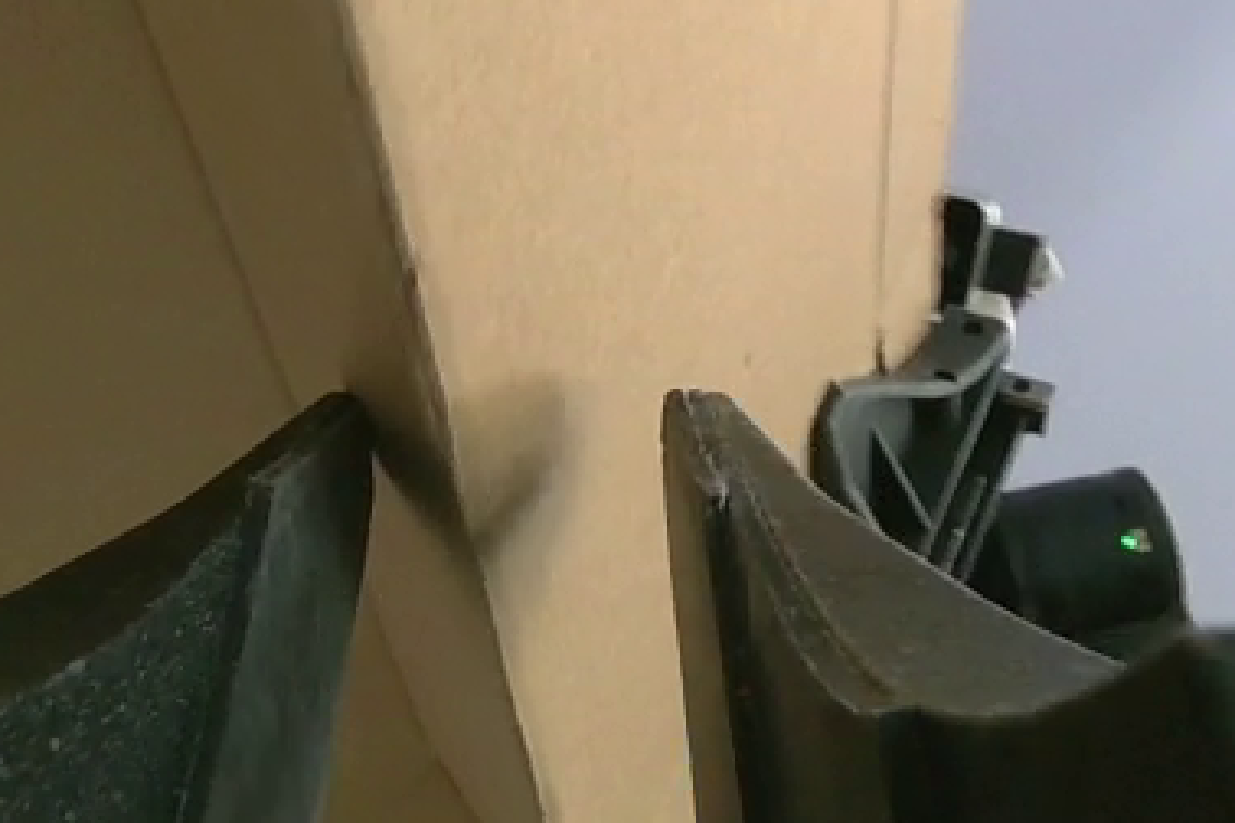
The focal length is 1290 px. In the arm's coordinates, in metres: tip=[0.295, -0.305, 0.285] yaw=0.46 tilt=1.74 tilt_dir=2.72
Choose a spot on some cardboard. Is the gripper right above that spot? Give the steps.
Cardboard: pixel (47, 86)
Spot straight below the gripper: (506, 420)
Offset right in the image ≈ -0.051 m
Offset up in the image ≈ 0.011 m
Image right, in the arm's axes = (cos(yaw), sin(yaw)) = (cos(0.46), sin(0.46)) = (0.896, 0.444)
Image up, in the arm's axes = (-sin(yaw), cos(yaw)) = (-0.444, 0.896)
Move = offset right × image right + offset up × image up = -0.051 × (0.896, 0.444) + 0.011 × (-0.444, 0.896) = (-0.051, -0.013) m
Goal = tip + move = (0.295, -0.305) + (-0.051, -0.013) = (0.244, -0.318) m
Distance to move = √((-0.051)² + (-0.013)²) = 0.053 m
Lined up (within 0.02 m)? 0.053 ≥ 0.02, so no
